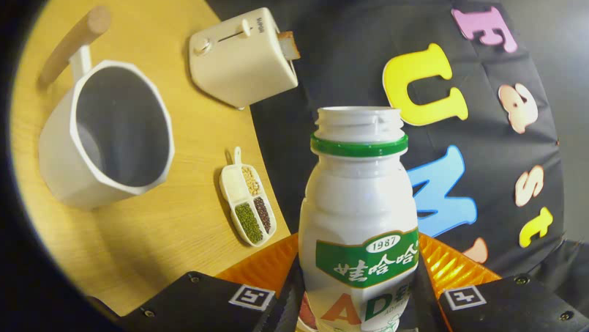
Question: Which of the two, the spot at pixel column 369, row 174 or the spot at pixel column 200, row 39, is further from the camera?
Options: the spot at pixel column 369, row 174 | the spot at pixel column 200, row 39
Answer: the spot at pixel column 200, row 39

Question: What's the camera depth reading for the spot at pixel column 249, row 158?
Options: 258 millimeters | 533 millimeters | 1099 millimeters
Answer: 533 millimeters

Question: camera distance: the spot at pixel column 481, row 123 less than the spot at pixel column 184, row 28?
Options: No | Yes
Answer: No

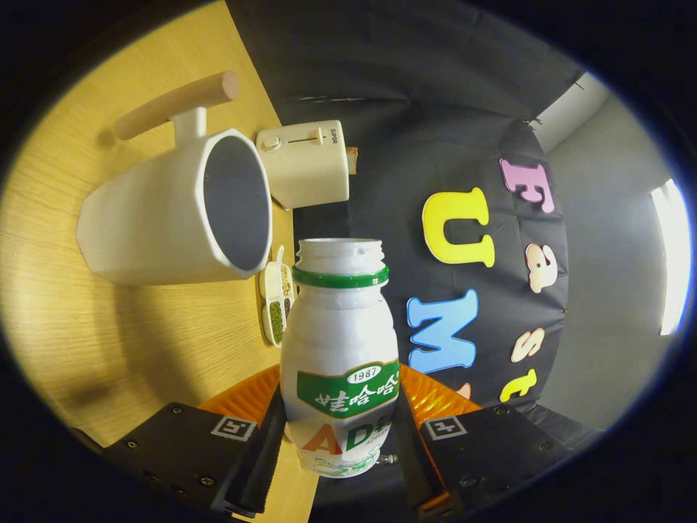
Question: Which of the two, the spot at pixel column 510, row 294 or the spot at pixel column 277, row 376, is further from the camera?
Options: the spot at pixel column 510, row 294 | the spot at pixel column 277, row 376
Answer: the spot at pixel column 510, row 294

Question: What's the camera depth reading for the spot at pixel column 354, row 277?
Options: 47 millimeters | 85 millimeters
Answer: 85 millimeters

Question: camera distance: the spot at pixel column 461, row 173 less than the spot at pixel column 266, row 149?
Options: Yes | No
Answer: No

